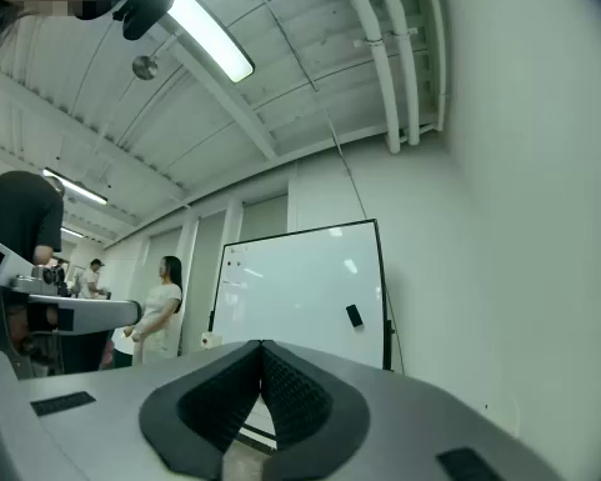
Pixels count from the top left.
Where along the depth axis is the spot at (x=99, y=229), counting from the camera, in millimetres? That's 3277 mm.
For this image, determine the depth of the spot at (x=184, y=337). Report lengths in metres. Roughly 1.985 m.
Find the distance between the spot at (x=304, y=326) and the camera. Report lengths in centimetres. It's roughly 105.2 cm from the lens.
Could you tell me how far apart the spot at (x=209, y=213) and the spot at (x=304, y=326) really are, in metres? 2.296 m or so.
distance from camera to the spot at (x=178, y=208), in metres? About 2.628 m from the camera.
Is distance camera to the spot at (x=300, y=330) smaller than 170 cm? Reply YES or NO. YES
